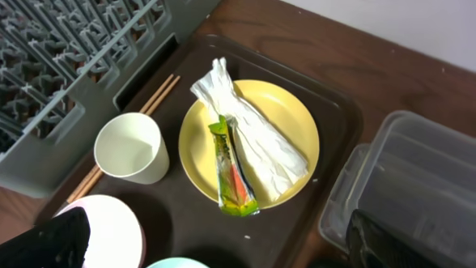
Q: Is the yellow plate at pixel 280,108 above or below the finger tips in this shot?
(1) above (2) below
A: 1
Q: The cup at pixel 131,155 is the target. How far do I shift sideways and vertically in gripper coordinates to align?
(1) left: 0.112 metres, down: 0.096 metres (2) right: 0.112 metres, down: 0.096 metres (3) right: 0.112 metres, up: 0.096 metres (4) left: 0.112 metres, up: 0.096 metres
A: 1
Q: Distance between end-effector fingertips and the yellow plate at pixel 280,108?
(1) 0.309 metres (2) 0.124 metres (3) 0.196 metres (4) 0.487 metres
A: 1
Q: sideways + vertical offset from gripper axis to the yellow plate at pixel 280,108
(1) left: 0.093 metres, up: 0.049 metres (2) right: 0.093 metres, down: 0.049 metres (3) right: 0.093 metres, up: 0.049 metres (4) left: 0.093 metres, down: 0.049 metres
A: 2
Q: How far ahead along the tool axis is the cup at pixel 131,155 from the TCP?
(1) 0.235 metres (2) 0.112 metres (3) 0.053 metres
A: 1
